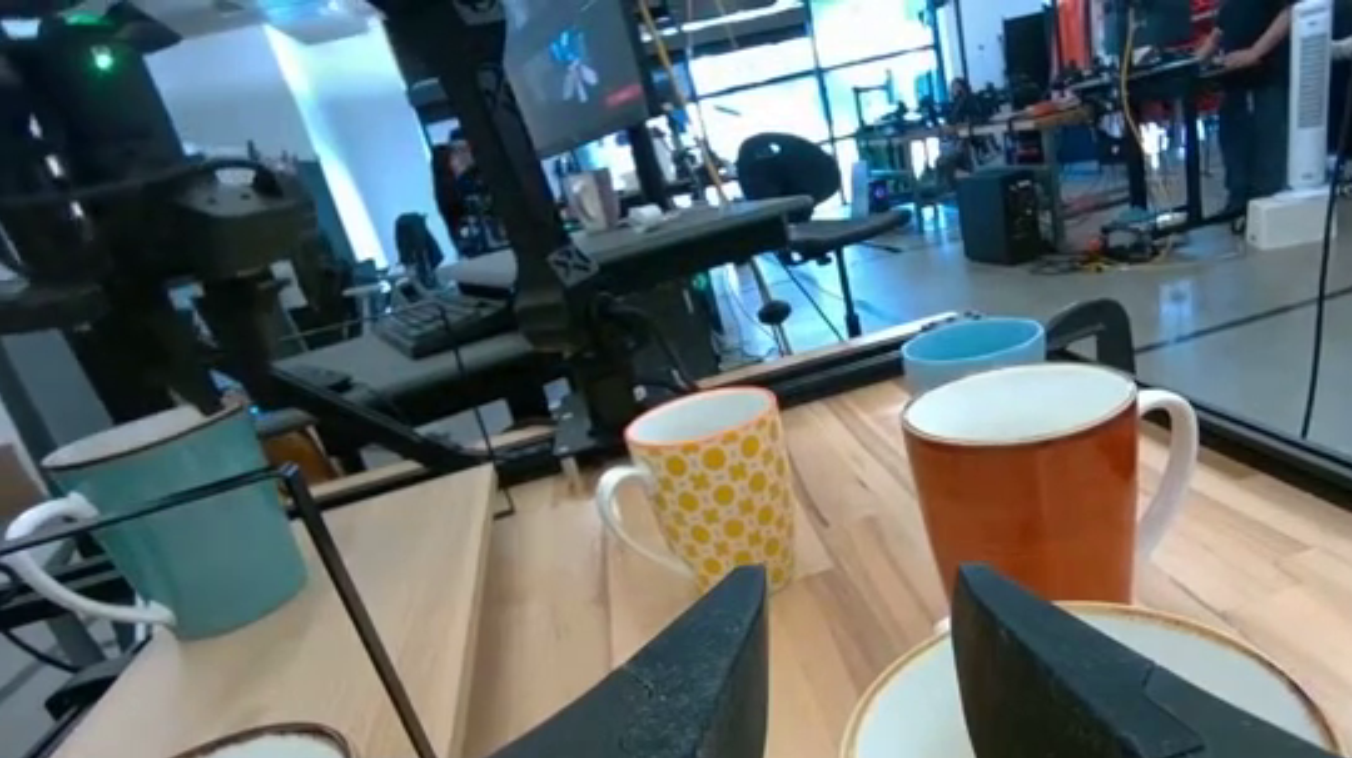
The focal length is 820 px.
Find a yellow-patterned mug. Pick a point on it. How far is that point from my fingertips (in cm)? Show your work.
Where the fingertips would meet: pixel (879, 591), depth ~ 10.9 cm
Yellow-patterned mug: pixel (707, 446), depth ~ 41.6 cm
Ahead = object depth - fingertip depth = 41.6 - 10.9 = 30.7 cm
Right of the fingertips ~ -5.8 cm
Down from the fingertips ~ -2.2 cm
Straight-line distance = sqrt(ahead**2 + right**2 + down**2) = sqrt(30.7**2 + (-5.8)**2 + (-2.2)**2) = 31.3 cm
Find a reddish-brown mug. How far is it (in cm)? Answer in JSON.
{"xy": [1025, 429], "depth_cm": 31.1}
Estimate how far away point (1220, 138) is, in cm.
424.3
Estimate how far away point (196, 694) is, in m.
0.408
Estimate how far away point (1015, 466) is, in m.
0.305
